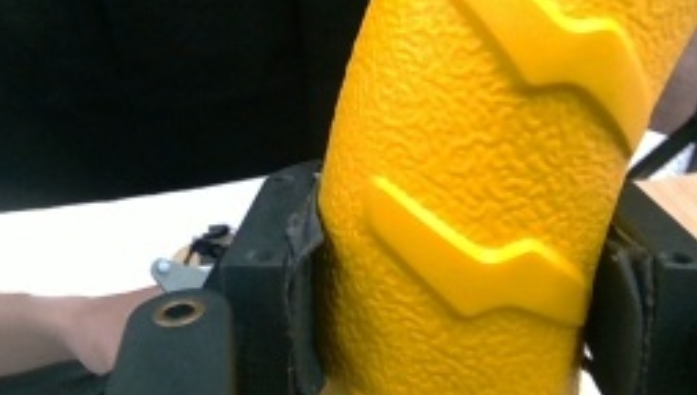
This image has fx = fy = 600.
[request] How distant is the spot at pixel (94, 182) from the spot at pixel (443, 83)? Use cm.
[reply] About 152.6 centimetres
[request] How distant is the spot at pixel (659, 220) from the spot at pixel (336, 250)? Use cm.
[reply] About 4.5 centimetres
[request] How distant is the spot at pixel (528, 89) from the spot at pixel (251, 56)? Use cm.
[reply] About 129.3 centimetres
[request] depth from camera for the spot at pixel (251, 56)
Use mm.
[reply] About 1303 millimetres
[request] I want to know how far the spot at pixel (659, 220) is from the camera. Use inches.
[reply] About 3.1 inches
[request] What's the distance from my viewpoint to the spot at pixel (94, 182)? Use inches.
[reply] About 57.7 inches
